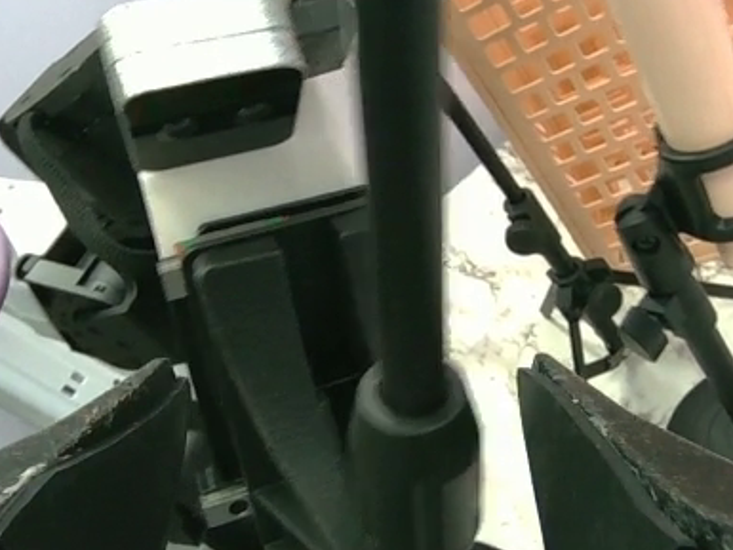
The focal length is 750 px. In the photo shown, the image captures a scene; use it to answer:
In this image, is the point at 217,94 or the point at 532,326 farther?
the point at 532,326

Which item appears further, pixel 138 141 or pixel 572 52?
pixel 572 52

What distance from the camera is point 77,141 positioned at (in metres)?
0.24

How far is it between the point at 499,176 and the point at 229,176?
246 millimetres

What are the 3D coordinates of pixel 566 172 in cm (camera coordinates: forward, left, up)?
(49.4, -13.3, 6.8)

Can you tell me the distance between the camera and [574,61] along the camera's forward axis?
1.440ft

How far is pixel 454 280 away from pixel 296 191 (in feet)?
1.64

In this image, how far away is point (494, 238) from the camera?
69.3cm

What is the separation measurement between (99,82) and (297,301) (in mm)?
97

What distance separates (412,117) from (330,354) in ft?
0.40

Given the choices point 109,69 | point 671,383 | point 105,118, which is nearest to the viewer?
point 109,69

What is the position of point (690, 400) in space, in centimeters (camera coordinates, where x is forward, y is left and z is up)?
(43.7, -19.2, -7.4)

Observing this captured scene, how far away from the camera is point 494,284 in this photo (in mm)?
649

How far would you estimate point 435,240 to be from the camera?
106 millimetres

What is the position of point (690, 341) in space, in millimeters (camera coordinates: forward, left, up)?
(343, -151, -31)

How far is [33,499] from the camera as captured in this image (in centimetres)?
8.4

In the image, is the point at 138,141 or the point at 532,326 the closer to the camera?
the point at 138,141

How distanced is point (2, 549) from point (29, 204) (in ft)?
0.98

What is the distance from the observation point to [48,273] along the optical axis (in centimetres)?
30.9

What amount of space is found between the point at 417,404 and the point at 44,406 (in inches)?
16.52

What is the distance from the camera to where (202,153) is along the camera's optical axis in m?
0.19

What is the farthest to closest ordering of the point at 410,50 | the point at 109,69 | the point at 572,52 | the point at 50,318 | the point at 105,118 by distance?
the point at 572,52 → the point at 50,318 → the point at 105,118 → the point at 109,69 → the point at 410,50

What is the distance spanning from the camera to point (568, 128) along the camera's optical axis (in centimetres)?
47.1
